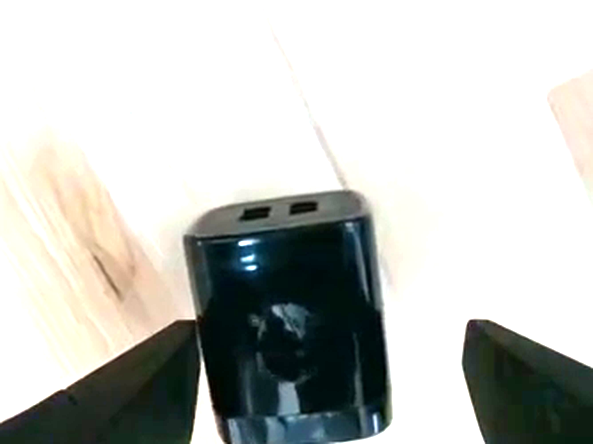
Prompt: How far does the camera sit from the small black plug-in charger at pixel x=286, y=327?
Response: Roughly 95 mm

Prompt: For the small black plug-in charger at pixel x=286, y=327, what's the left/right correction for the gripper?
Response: Left by 10 mm

